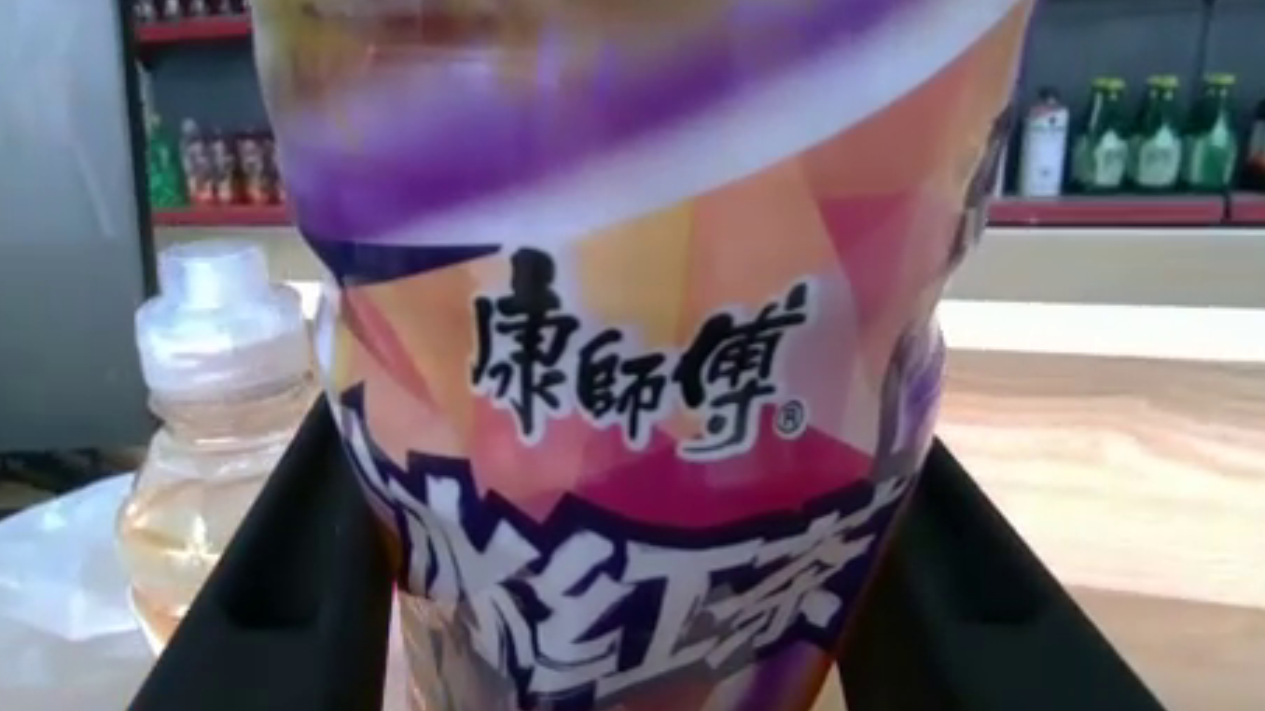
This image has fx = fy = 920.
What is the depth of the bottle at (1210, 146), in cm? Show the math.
Real span: about 18.8 cm
Opposite edges: (1210, 76), (1210, 191)
Span in the image = 191 - 76 = 115 px
Distance = focal length * real span / span in the image = 920 * 18.8 / 115 = 150.4 cm
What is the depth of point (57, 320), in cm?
43.7
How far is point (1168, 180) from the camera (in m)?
1.488
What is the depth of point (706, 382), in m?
0.068
